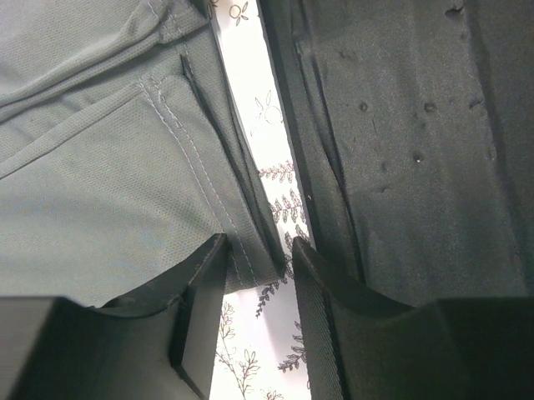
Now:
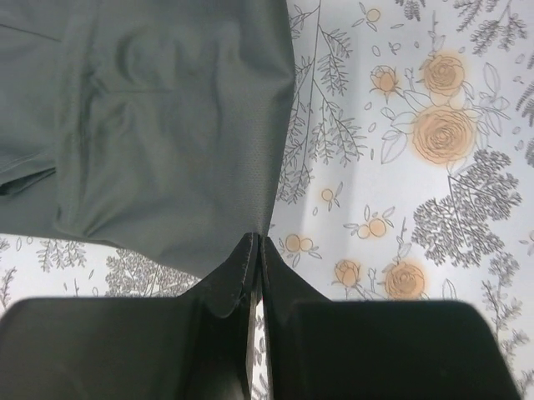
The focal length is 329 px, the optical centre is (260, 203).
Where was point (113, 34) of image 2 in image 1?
out of view
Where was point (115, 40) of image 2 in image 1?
out of view
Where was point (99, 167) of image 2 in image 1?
out of view
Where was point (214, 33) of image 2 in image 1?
out of view
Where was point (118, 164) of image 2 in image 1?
out of view
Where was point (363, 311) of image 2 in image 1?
on the gripper
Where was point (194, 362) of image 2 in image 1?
on the gripper
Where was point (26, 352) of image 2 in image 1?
on the gripper
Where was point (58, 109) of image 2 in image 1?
out of view
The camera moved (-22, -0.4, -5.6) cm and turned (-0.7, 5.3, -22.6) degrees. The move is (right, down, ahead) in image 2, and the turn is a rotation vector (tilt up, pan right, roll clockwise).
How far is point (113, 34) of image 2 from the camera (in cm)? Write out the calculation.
Same point in image 1: out of view, so can't triangulate
Depth ~ 24.6 cm
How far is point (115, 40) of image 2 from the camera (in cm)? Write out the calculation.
Same point in image 1: out of view, so can't triangulate
Depth ~ 24.6 cm
